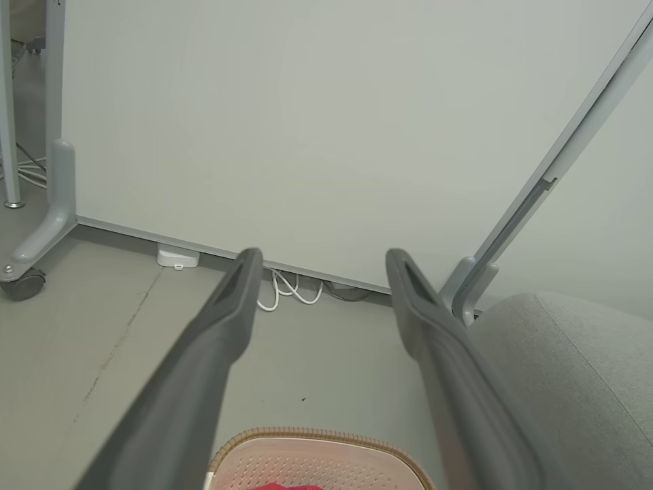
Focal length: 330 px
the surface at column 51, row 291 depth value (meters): 0.636
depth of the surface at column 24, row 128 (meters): 0.994
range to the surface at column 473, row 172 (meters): 0.729
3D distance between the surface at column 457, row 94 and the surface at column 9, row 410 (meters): 0.901
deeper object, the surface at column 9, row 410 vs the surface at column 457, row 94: surface at column 457, row 94
